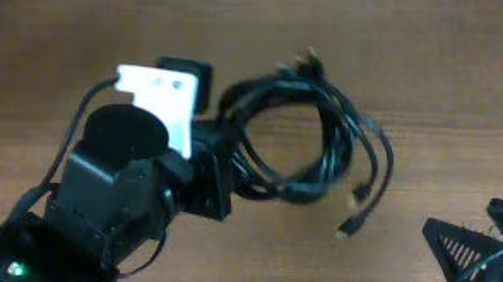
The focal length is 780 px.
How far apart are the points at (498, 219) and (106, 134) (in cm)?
36.3
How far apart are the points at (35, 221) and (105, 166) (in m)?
0.09
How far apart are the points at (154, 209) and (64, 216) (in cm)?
7.9
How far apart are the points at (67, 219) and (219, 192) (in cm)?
13.4
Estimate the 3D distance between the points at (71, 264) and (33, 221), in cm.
5.0
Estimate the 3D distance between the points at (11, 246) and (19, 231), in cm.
1.7
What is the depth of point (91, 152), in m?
0.49
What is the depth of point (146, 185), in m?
0.52
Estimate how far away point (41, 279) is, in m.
0.49
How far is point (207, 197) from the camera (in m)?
0.62
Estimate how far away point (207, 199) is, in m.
0.62
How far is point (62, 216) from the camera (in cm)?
52.4
